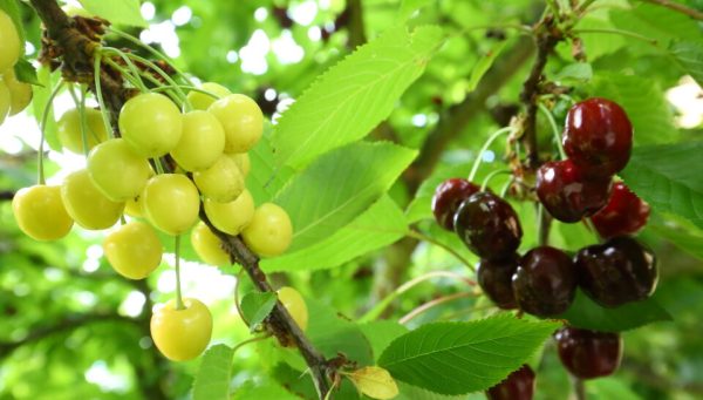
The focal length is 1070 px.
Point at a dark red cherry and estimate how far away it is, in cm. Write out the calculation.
Location: (616, 271)
Opposite edges: (577, 270), (656, 272)
Apparent span = sqrt((656 - 577)^2 + (272 - 270)^2) = 79 px
Real span ≈ 2.4 cm
Distance = focal length * real span / apparent span = 1070 * 2.4 / 79 = 32.5 cm
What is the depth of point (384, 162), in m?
0.315
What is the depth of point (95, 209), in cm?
25.7
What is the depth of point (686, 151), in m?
0.314
